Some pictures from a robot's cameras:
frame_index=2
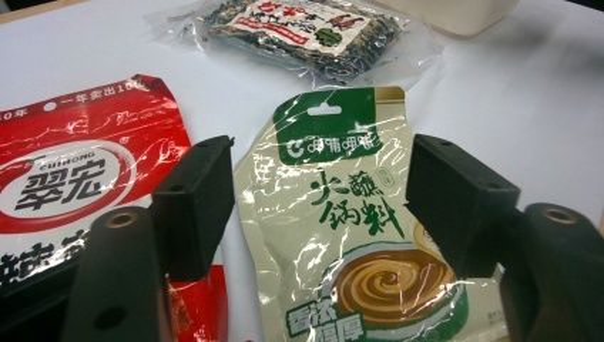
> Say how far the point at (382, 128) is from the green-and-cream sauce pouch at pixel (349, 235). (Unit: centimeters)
8.7 cm
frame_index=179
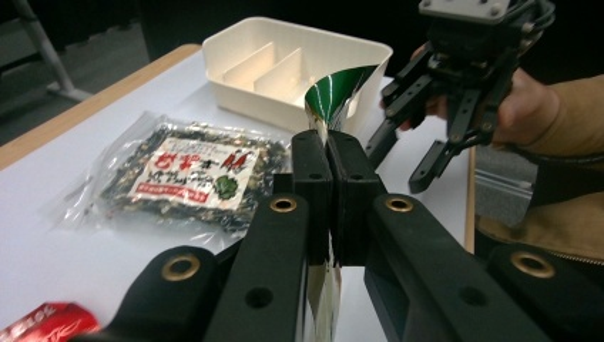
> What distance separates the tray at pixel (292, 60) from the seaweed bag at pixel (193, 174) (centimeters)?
23.6 cm
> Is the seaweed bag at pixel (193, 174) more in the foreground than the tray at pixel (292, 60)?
Yes
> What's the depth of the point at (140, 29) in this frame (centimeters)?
231.7 cm
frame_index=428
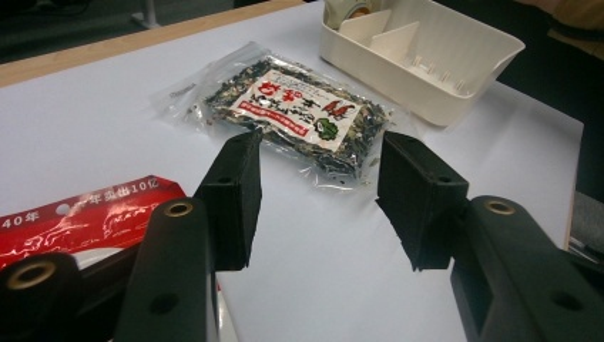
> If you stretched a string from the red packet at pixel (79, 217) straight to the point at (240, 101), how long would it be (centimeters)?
17.9 cm
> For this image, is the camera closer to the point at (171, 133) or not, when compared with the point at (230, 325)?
No
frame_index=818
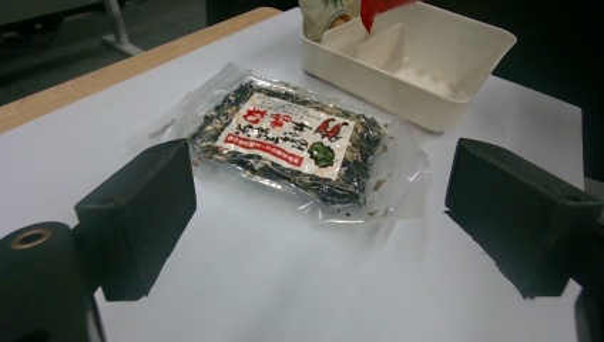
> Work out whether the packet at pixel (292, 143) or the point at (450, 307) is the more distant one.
The packet at pixel (292, 143)
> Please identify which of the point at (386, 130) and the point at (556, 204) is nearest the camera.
The point at (556, 204)
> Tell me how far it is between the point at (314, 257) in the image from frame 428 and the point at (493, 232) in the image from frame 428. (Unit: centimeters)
18.6 cm
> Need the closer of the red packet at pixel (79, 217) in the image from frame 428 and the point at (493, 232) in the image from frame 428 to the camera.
The point at (493, 232) in the image from frame 428
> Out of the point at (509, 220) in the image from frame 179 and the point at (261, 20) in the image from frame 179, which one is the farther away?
The point at (509, 220) in the image from frame 179
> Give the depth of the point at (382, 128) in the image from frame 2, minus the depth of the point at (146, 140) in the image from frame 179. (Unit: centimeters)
-16.5 cm
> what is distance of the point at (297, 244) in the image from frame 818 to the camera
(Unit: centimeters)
24.6 cm
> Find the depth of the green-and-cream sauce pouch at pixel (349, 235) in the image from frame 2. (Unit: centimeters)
16.4 cm
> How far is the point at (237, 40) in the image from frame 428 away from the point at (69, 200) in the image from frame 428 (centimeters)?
32.3 cm
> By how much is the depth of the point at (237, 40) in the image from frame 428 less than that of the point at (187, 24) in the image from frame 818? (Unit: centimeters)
148.9 cm
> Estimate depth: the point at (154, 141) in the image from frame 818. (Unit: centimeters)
29.9 cm
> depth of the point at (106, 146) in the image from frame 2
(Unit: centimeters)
19.9 cm
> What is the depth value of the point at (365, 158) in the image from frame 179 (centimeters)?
9.3 cm
